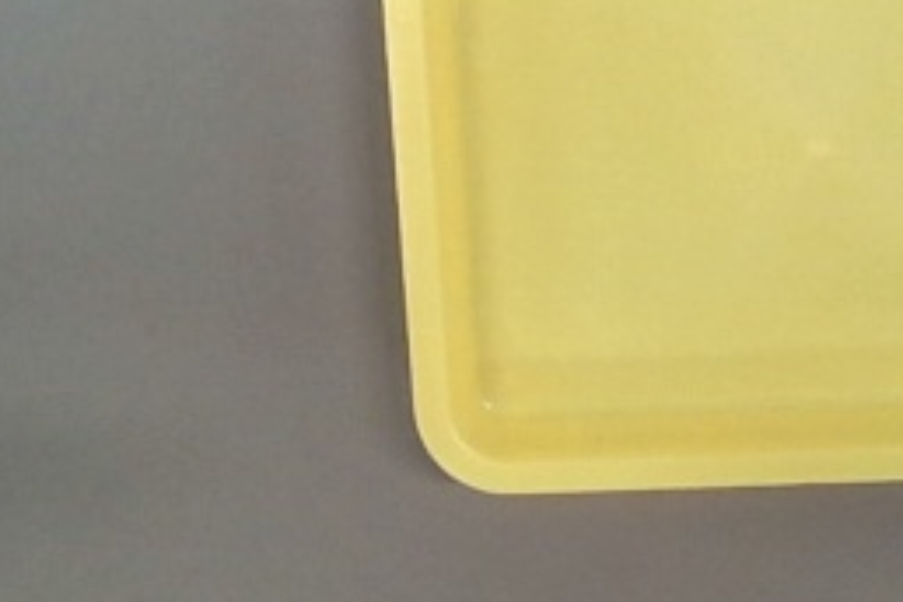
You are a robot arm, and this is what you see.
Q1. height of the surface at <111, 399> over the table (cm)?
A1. 0.0 centimetres.

